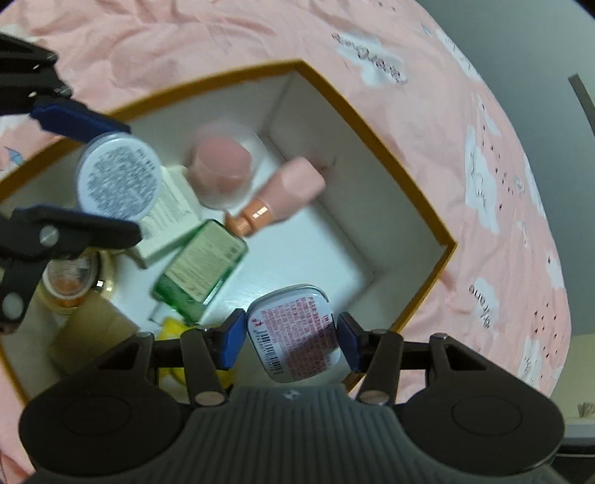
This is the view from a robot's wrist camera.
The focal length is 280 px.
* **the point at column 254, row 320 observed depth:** 0.13m
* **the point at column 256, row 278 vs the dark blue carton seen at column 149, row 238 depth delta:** dark blue carton not visible
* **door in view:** no
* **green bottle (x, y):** column 202, row 266
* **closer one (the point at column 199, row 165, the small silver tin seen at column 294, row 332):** the small silver tin seen at column 294, row 332
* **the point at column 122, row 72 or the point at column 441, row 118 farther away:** the point at column 441, row 118
